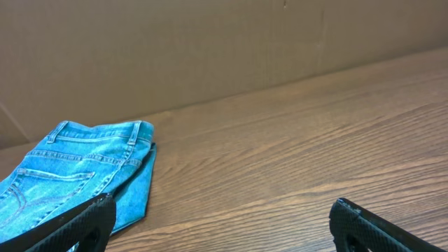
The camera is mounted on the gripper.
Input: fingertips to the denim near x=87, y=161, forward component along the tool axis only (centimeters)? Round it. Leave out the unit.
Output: 24
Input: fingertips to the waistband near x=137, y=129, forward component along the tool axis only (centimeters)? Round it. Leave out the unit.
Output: 29
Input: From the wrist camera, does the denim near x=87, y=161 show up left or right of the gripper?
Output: left
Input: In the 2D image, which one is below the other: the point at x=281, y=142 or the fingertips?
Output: the fingertips
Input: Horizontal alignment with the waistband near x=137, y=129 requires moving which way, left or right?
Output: left
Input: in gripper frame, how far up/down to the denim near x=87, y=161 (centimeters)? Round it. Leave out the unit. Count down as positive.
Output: 14
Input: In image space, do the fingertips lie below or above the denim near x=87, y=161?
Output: below
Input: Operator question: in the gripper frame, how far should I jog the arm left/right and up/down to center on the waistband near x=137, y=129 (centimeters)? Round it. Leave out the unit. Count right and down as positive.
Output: [-16, 11]
